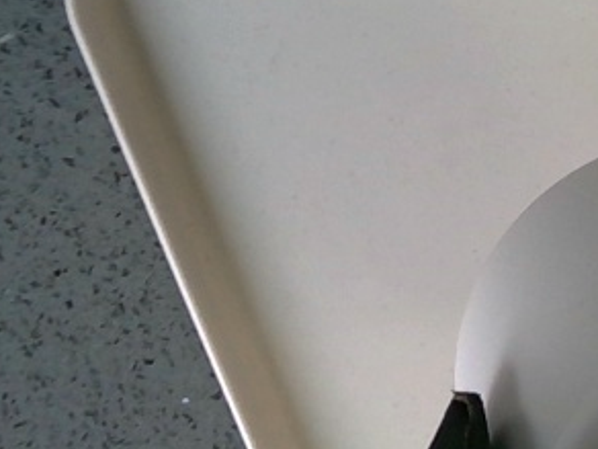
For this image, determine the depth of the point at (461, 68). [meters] 0.224 m
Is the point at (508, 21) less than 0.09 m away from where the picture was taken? no
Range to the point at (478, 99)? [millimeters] 223 mm
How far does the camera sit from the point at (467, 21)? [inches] 8.8 in
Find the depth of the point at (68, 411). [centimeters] 23.5 cm
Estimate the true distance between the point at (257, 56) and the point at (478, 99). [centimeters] 6.2 cm
